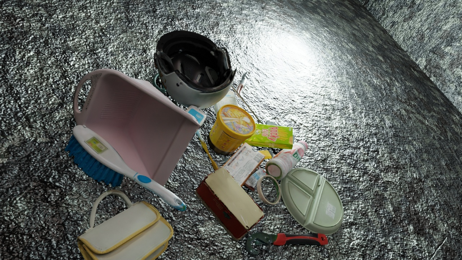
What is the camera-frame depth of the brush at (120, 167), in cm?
72.4
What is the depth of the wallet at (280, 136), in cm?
113.9
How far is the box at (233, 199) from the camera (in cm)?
83.0
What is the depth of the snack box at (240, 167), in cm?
93.9
